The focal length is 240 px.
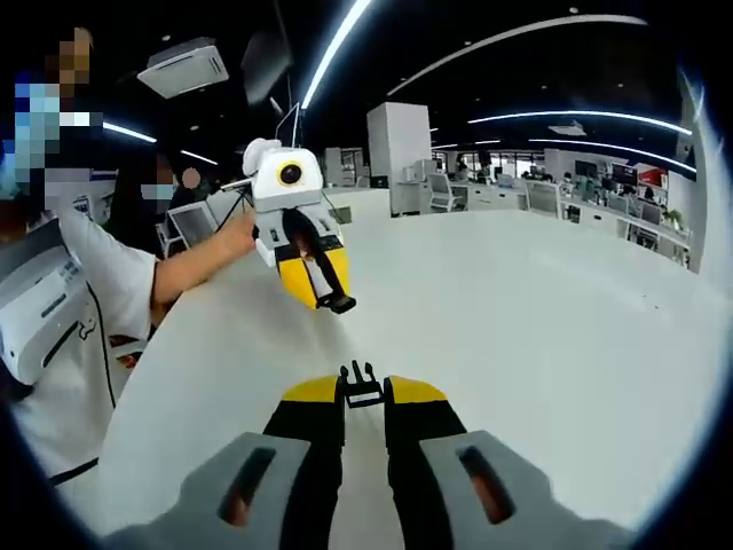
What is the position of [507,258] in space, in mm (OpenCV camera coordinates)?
(239, -28, 357)

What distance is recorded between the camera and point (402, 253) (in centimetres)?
40.8

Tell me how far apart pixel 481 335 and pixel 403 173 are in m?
5.025

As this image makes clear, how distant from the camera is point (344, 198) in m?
2.061

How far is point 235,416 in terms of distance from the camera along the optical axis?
0.124 metres

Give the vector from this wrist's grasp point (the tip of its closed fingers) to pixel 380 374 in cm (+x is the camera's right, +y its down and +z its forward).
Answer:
(-0.1, 1.5, 3.4)

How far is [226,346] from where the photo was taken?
0.195 m

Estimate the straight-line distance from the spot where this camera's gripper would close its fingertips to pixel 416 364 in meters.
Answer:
0.049

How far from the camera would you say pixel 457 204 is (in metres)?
3.203

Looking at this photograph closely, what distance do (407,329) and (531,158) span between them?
5962mm

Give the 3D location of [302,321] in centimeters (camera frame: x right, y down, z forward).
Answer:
(-6.3, 4.6, 23.4)

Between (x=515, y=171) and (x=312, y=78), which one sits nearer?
(x=312, y=78)

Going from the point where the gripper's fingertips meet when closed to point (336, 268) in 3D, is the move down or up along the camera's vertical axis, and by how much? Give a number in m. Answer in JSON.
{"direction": "up", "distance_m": 0.061}

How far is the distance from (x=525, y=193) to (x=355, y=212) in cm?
186.3

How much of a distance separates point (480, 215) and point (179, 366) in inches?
33.86

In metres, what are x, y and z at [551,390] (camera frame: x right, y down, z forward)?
(0.129, 0.080, 0.117)

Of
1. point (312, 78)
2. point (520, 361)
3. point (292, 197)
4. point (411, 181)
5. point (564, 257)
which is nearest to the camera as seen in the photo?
point (520, 361)

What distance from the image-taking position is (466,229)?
0.560 metres

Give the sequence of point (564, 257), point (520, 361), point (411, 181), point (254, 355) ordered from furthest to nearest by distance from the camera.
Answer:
1. point (411, 181)
2. point (564, 257)
3. point (254, 355)
4. point (520, 361)

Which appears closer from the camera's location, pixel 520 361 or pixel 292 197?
pixel 520 361

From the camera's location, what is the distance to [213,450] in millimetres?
95

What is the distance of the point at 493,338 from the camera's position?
7.17 inches

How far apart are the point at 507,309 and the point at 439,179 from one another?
11.546ft

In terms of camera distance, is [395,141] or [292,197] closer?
[292,197]

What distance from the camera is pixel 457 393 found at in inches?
5.37

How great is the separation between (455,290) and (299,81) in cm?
449.1

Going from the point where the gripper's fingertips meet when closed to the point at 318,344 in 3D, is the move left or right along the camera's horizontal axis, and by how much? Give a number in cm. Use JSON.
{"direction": "left", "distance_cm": 5.1}
